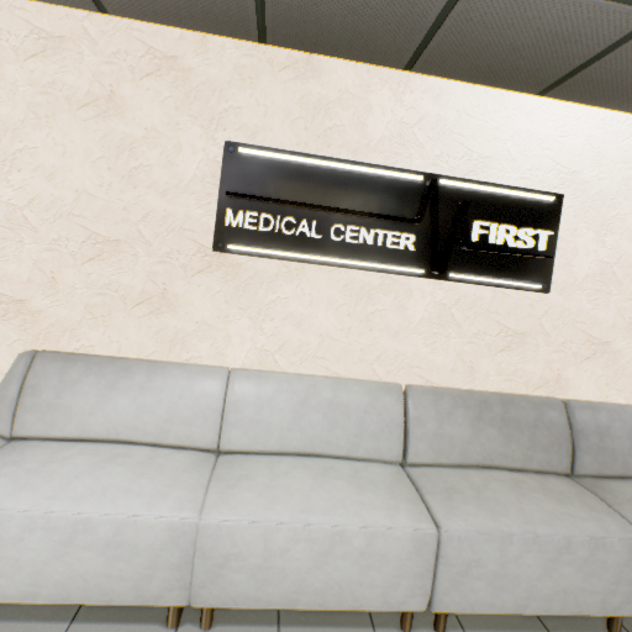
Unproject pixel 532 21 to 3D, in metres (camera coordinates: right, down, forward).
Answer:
(1.16, -1.57, 1.96)

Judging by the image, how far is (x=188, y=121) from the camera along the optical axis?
256 cm

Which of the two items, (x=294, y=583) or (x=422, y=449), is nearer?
(x=294, y=583)

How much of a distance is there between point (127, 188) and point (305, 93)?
136 cm

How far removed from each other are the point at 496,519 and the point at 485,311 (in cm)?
137

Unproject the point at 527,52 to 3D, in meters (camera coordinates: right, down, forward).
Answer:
(1.28, -1.59, 2.23)

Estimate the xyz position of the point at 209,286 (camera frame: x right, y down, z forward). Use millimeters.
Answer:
(-733, -212, 2723)

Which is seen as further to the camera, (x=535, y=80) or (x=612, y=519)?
(x=535, y=80)

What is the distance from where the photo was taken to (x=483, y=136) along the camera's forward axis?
9.07ft

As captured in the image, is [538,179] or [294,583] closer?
[294,583]

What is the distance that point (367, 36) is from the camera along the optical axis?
7.47ft

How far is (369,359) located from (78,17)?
2.99 metres

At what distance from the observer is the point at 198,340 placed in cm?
277

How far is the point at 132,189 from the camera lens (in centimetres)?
259

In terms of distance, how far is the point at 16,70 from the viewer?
2.43 meters

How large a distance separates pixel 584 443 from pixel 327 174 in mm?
2614

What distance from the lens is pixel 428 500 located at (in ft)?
7.68

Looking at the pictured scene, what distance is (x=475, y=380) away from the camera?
3.00 metres

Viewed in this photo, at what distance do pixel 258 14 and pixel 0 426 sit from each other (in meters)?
2.89

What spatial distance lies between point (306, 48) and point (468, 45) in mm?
1027

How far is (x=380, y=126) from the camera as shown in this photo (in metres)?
2.69

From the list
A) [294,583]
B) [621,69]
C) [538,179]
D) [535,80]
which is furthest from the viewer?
[538,179]

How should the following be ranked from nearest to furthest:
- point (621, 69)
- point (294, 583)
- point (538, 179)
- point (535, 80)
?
point (294, 583), point (621, 69), point (535, 80), point (538, 179)
